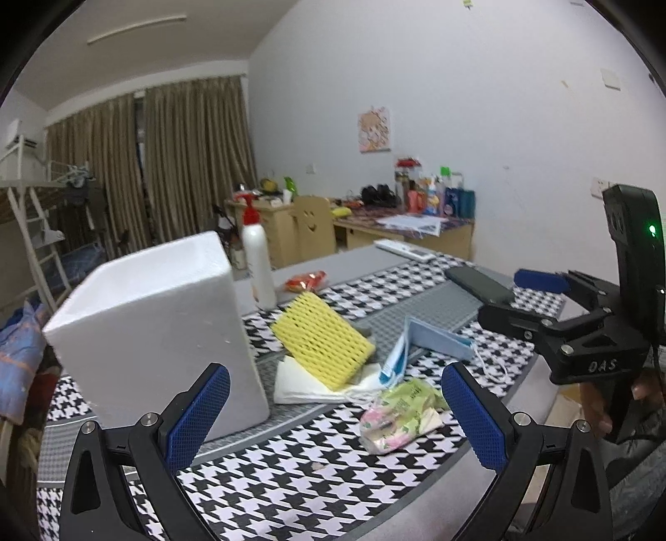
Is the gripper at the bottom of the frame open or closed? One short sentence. The gripper is open, with its blue-padded jaws spread apart.
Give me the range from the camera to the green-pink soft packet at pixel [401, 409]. 20.3 centimetres
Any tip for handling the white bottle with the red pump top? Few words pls Grip the body, keep upright, avoid the pump.
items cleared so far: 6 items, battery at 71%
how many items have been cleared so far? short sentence 6 items have been cleared so far.
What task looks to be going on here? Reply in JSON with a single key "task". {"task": "tidying items on a table, possibly into the white box"}
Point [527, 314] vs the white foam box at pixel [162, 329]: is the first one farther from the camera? nope
